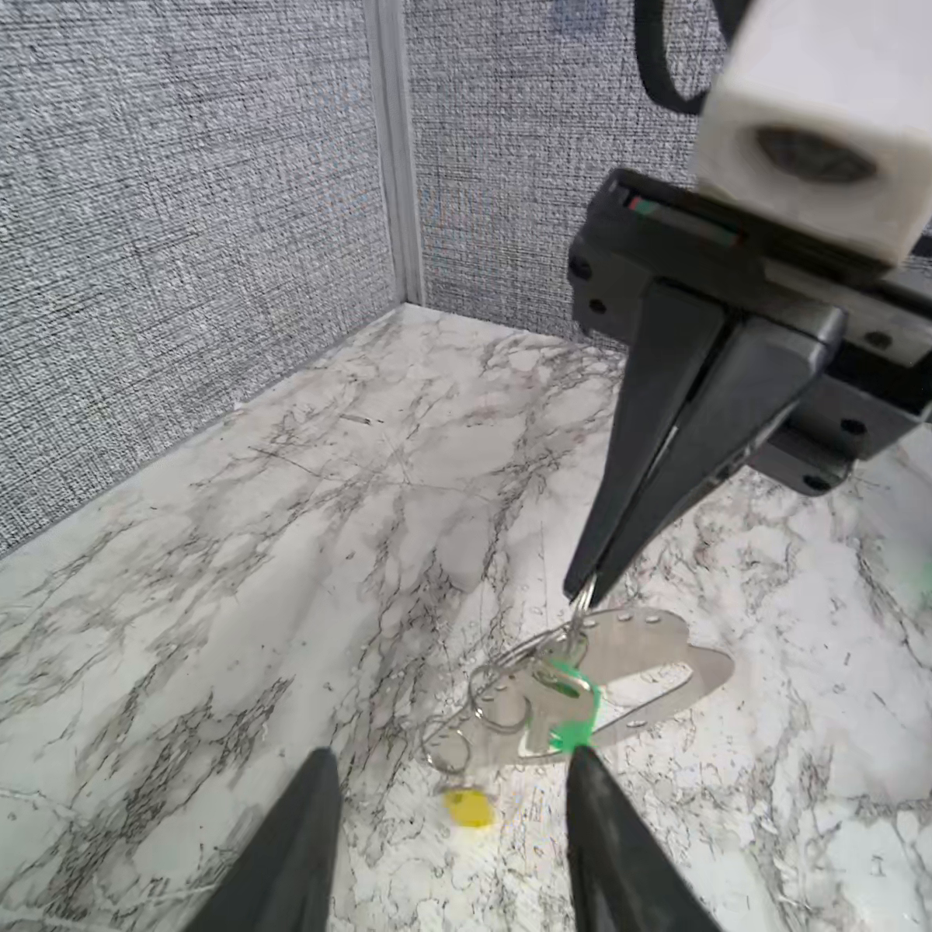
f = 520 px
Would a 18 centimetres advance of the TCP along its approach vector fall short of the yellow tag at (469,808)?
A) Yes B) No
B)
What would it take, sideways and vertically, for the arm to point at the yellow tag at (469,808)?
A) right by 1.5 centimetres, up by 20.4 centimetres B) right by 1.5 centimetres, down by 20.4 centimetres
B)
